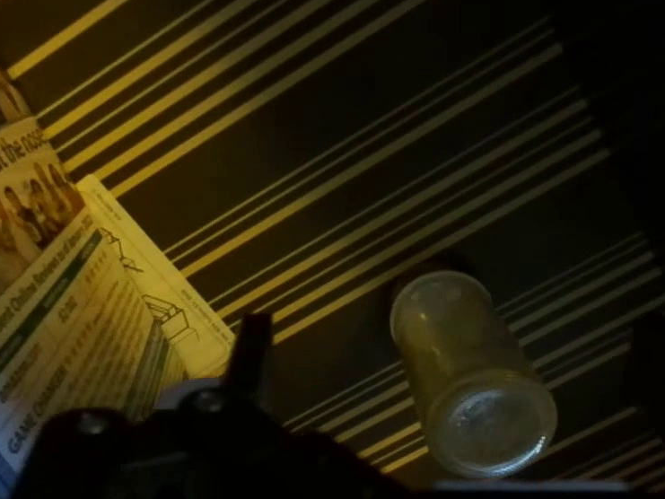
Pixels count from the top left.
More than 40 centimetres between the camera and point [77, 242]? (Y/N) N
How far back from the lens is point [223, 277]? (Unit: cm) 28.2
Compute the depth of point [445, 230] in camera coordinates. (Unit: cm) 28.0
